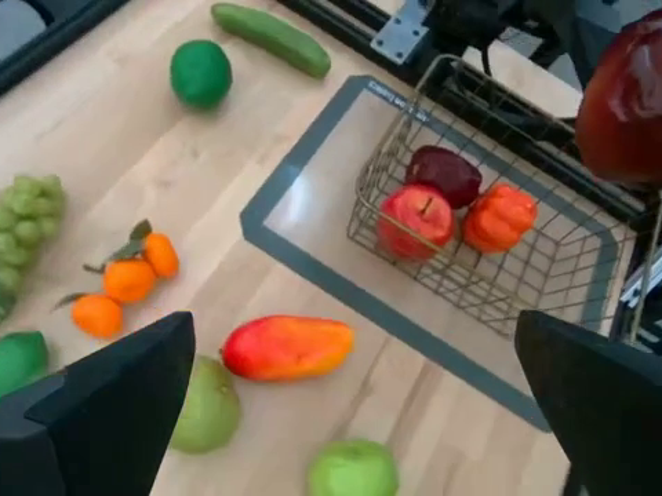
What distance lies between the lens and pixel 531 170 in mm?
609

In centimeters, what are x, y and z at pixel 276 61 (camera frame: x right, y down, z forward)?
(-7.0, -24.0, 57.3)

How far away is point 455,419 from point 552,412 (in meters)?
0.40

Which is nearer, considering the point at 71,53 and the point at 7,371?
the point at 7,371

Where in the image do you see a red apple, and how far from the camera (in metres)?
(418, 219), 0.451 metres

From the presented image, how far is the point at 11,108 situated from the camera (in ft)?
1.51

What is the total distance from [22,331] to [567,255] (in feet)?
1.99

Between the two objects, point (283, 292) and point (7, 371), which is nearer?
point (7, 371)

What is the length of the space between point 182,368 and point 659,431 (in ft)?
0.28

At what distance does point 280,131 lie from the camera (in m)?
0.54

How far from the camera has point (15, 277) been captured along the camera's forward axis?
37.6cm

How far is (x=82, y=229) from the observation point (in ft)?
1.43

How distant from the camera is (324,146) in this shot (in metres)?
0.54

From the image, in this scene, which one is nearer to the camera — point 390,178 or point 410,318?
point 410,318

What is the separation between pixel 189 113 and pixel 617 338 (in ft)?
1.88

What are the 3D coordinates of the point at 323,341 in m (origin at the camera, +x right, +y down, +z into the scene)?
(-0.007, 0.083, 0.398)

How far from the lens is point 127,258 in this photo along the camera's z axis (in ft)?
1.27

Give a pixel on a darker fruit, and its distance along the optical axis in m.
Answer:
[446,174], 0.494 m

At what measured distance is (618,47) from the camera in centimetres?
22.8
